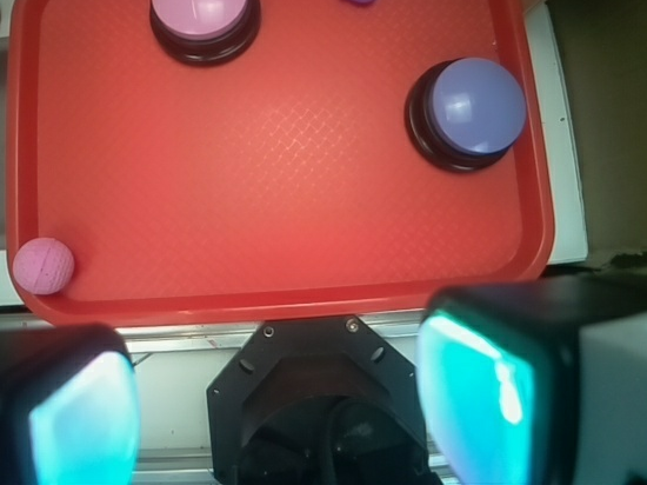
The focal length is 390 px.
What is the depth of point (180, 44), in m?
0.299
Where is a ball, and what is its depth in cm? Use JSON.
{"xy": [44, 265], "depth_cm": 28.2}
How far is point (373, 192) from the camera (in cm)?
31.4
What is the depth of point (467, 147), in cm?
28.0
